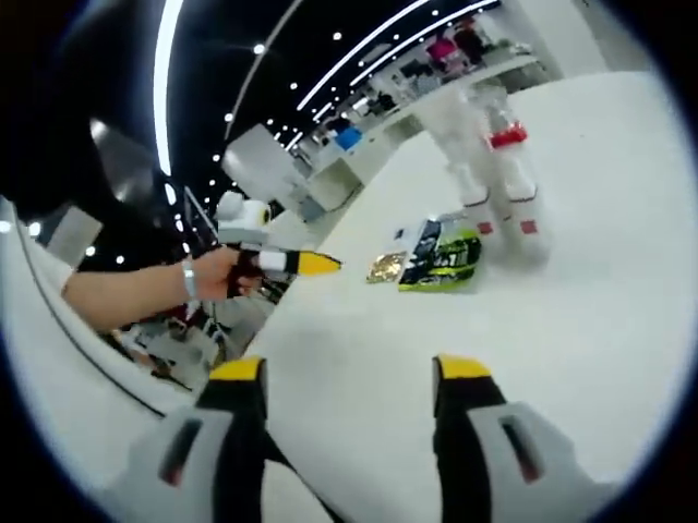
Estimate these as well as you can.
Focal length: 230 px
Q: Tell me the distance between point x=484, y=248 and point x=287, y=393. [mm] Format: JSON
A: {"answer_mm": 345}
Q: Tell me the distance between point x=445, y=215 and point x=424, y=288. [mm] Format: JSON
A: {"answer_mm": 149}
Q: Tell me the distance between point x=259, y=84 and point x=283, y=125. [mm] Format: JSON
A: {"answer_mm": 1725}
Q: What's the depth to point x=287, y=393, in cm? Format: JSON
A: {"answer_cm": 29.6}
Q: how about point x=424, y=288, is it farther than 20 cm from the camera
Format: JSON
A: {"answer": true}
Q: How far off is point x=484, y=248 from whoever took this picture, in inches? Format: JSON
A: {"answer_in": 9.7}
